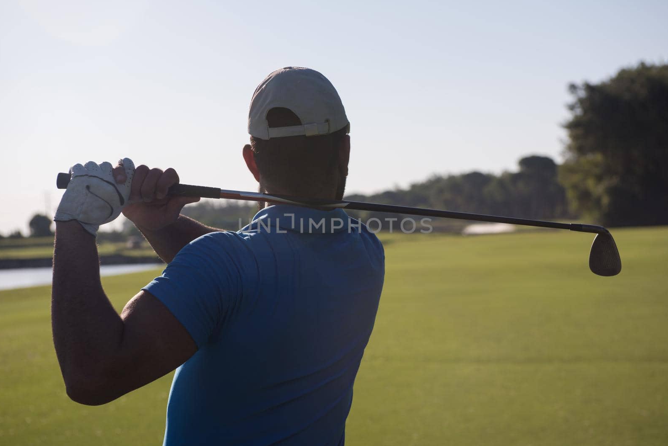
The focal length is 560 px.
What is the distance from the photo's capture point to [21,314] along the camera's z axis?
9663 millimetres

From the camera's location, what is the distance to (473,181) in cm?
6907

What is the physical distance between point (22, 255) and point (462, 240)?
97.6 ft

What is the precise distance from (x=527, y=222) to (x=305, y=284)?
95 centimetres

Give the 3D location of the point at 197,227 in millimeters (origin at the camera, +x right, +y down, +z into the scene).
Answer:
(-442, 16, 1816)

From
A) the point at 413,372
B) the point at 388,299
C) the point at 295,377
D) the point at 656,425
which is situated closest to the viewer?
the point at 295,377

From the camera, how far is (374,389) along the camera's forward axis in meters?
4.15

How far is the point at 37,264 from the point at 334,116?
40663mm

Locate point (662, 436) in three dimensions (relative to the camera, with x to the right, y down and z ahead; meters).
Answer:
(1.86, 1.20, 3.16)

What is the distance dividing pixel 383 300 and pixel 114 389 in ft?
26.1

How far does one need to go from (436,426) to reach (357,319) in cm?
230

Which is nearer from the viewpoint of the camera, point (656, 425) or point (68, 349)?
point (68, 349)

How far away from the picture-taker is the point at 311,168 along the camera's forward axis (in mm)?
1323

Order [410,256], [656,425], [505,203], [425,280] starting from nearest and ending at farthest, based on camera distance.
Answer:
1. [656,425]
2. [425,280]
3. [410,256]
4. [505,203]

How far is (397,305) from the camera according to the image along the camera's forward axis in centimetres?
819

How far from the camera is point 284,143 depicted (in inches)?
50.5

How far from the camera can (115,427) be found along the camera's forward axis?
11.7ft

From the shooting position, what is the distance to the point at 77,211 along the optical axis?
1.13 m

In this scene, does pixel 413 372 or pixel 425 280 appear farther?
pixel 425 280

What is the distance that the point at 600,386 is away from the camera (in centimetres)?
403

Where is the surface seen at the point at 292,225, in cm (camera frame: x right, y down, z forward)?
(-9, 1, 125)

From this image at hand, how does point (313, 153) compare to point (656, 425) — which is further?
point (656, 425)

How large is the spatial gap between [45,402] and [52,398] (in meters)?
0.08
